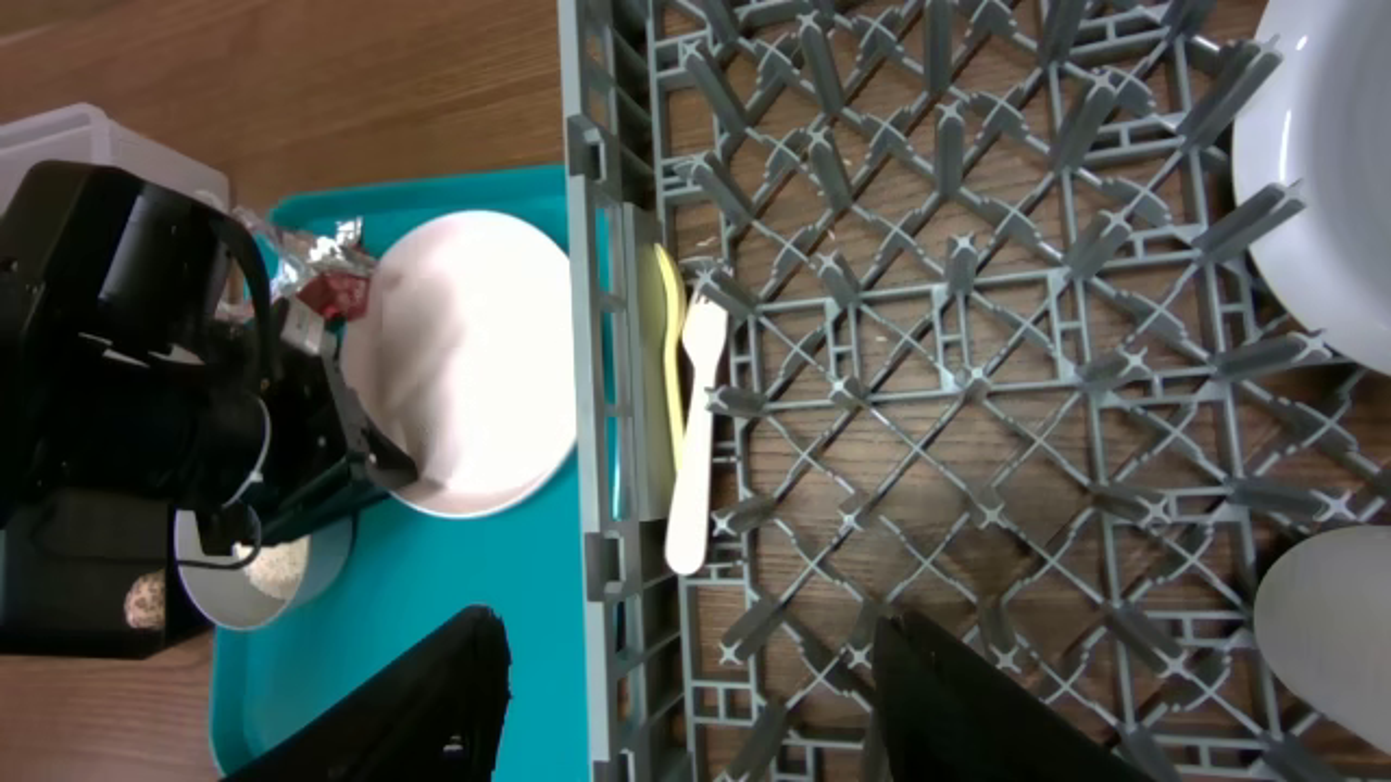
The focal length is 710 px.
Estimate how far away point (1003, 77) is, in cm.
34.9
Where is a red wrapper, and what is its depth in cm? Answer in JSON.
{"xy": [327, 283], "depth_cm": 44.2}
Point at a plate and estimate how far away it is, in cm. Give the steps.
Location: (468, 359)
Endpoints: (449, 214), (468, 516)
Apparent size = √((468 − 449)² + (516 − 214)²) = 303 px
Real size ≈ 19.2 cm
Distance from the camera = focal length × real size / apparent size = 710 × 19.2 / 303 = 45.0 cm
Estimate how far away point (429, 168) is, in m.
0.478
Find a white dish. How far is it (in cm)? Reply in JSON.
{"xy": [1326, 153], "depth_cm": 27.4}
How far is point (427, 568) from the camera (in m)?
0.448
